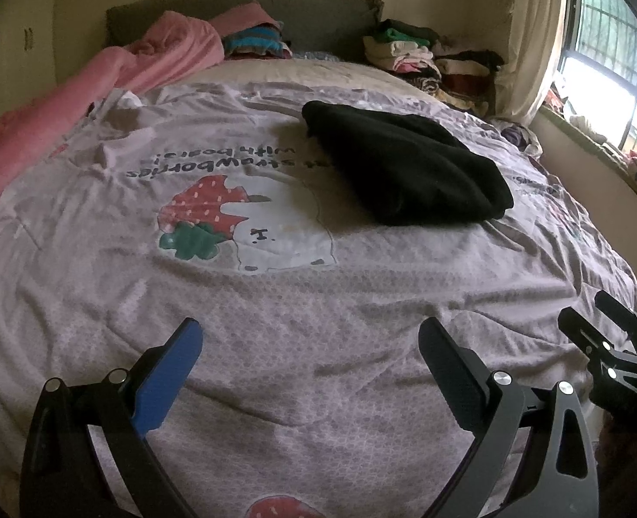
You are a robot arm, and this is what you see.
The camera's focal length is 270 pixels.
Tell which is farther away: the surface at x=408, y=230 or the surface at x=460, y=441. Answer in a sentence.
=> The more distant is the surface at x=408, y=230.
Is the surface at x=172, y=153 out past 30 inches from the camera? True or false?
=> False.
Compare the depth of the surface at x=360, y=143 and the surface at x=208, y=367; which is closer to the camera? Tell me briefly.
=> Going with the surface at x=208, y=367.
